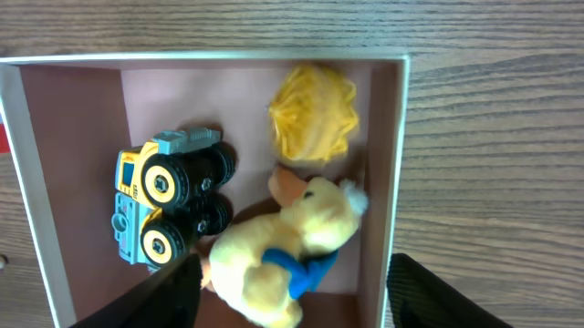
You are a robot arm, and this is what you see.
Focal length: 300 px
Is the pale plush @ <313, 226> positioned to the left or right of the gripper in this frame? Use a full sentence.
Aligning the TCP with the pale plush @ <313, 226> requires a shift to the right.
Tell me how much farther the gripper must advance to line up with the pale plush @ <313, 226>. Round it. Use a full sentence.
The forward offset of the pale plush @ <313, 226> from the gripper's fingertips along the tool axis is 8cm.
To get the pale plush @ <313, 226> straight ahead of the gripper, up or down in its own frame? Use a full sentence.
In the gripper frame, pointing straight at the pale plush @ <313, 226> requires the gripper to move down.
